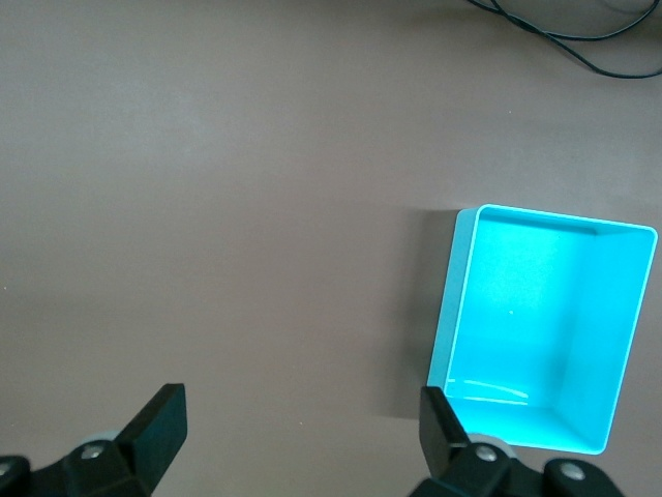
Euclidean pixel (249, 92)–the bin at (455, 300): 16.3 inches
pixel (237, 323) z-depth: 24.3 inches
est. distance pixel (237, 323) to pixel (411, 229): 11.9 inches
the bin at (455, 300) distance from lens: 21.7 inches
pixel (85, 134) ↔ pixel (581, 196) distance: 29.2 inches
